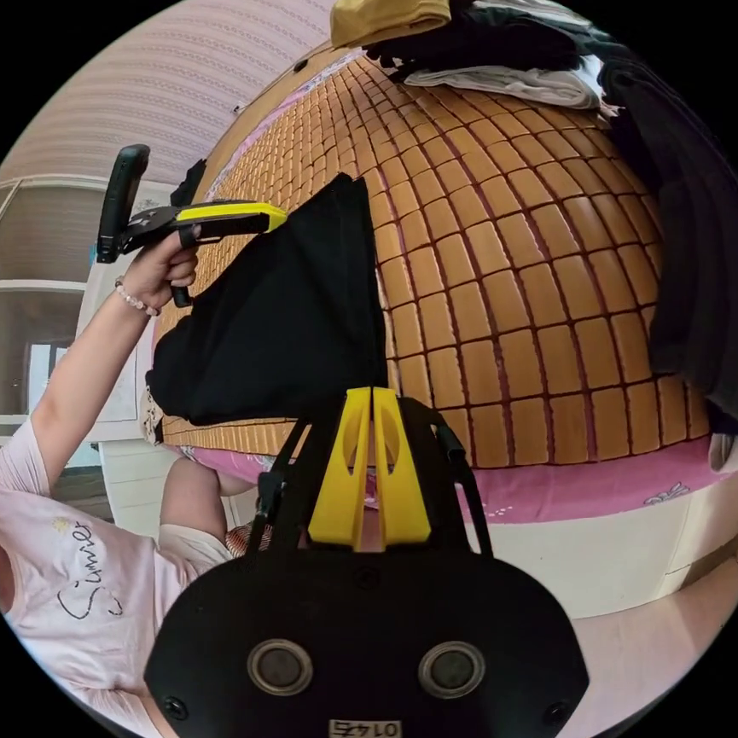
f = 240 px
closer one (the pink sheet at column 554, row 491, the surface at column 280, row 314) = the pink sheet at column 554, row 491
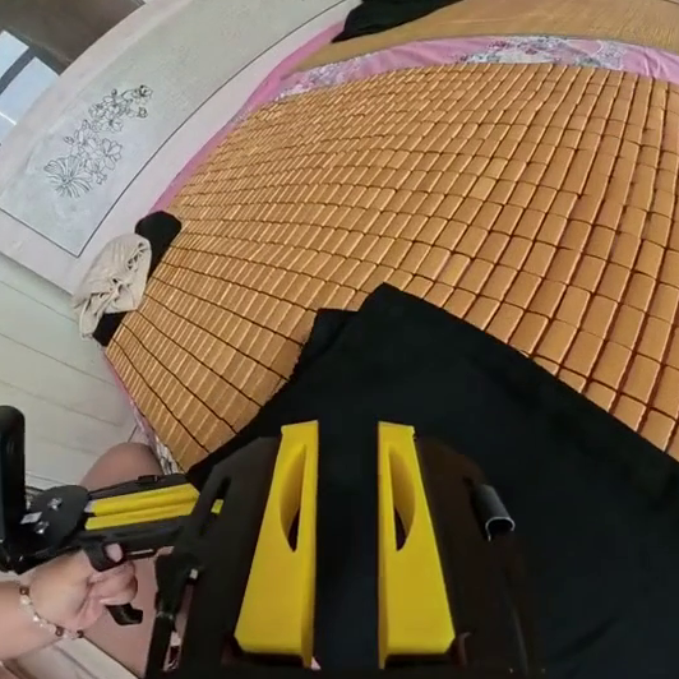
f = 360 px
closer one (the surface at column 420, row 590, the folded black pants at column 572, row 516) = the surface at column 420, row 590
